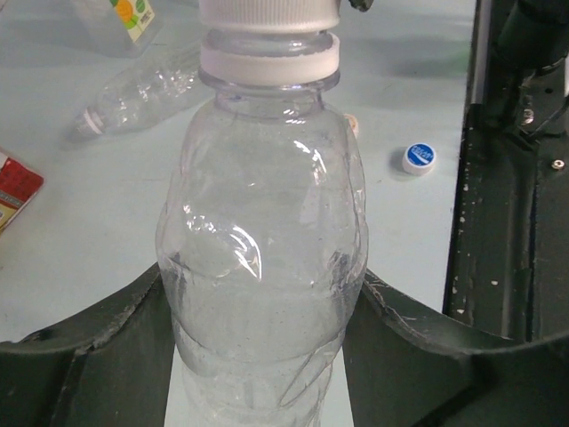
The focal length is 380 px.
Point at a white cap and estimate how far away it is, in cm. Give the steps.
Location: (275, 17)
Endpoints: (200, 16), (339, 16)
Span in pixels = 339 - 200 = 139 px
Physical span: about 2.8 cm
Distance = focal length * physical span / span in pixels = 380 * 2.8 / 139 = 7.7 cm
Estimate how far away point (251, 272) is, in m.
0.090
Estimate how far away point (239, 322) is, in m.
0.095
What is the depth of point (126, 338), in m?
0.091
